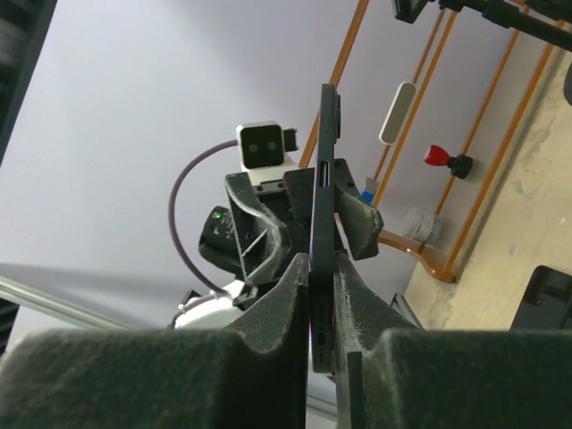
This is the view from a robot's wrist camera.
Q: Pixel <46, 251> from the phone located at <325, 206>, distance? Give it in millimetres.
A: 972
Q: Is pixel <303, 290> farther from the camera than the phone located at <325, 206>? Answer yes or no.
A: No.
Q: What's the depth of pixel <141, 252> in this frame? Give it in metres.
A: 0.91
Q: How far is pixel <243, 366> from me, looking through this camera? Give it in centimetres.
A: 3
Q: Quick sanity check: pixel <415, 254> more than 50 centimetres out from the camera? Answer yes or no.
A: Yes.
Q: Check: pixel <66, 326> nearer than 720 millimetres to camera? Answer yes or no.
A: No.
